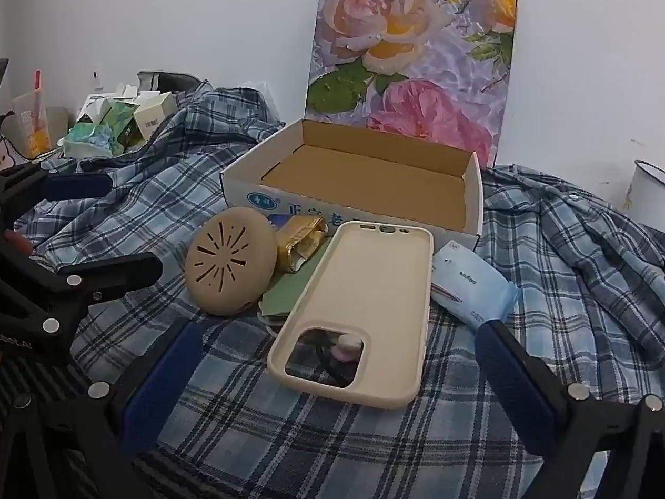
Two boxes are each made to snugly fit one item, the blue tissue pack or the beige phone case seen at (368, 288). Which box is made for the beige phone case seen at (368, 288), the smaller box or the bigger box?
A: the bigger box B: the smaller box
A

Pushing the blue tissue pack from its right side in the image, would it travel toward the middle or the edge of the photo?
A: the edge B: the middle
B

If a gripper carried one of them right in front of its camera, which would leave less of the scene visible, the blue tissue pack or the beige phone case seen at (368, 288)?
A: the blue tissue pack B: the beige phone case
B

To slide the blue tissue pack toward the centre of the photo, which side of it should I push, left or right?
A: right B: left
A

